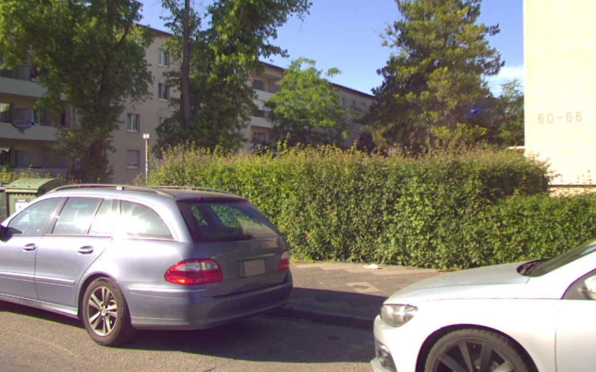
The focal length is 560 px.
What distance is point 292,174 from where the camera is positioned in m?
9.73

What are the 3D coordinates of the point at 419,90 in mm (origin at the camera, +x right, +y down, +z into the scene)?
(5942, -4545, 27483)

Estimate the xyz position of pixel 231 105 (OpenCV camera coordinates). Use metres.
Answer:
(-3.45, -4.02, 28.53)

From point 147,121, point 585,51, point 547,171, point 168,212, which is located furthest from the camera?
point 147,121

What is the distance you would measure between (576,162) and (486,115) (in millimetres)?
10419

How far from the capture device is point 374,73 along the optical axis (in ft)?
97.0

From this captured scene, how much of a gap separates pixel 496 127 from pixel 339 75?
1313cm

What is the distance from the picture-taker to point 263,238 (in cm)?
545

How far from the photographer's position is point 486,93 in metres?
26.2

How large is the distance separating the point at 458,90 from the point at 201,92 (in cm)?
1271

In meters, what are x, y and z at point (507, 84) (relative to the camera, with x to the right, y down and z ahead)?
(12.08, -5.74, 32.44)

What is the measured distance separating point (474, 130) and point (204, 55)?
557 inches

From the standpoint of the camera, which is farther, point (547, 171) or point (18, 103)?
point (18, 103)

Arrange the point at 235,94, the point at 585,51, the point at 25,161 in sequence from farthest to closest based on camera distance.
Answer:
the point at 25,161 > the point at 235,94 > the point at 585,51

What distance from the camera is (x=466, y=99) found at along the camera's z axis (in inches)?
1016

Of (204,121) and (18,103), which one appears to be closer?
(204,121)

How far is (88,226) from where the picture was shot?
17.8ft

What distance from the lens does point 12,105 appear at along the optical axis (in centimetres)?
3601

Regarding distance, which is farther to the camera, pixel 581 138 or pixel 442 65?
pixel 442 65

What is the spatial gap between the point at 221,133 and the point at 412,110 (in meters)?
9.63

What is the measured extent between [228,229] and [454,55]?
932 inches

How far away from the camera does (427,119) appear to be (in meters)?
28.7

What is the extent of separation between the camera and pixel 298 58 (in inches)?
1546
